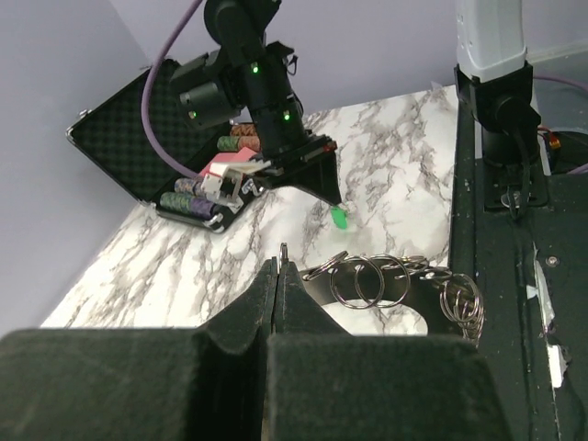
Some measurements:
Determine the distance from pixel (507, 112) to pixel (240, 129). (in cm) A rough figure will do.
57 centimeters

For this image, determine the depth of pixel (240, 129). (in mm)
825 millimeters

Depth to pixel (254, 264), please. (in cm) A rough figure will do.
56 centimeters

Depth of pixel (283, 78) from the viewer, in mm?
392 millimeters

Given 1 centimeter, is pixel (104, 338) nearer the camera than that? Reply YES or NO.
NO

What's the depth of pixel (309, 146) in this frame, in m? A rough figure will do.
0.42 meters

